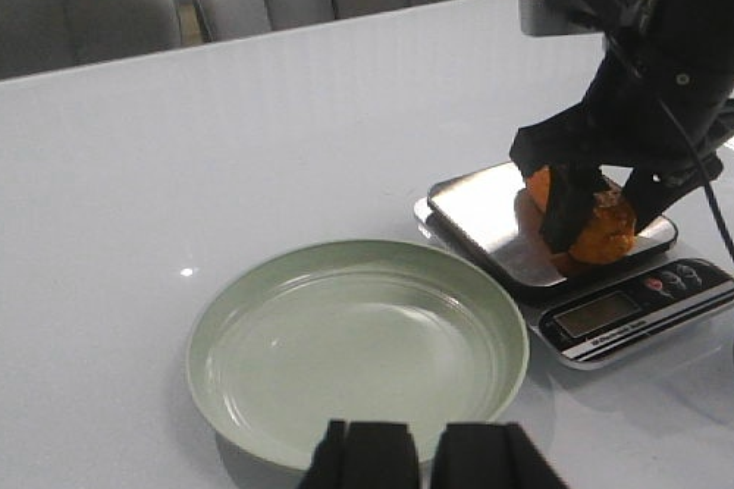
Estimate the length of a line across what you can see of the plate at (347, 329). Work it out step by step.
Real size ~ 19.4 cm
Edges: (186, 365), (526, 340)
Apparent size = sqrt((526 - 186)**2 + (365 - 340)**2) = 341 px
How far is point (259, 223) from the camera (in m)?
0.569
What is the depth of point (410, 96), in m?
0.755
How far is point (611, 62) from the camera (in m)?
0.377
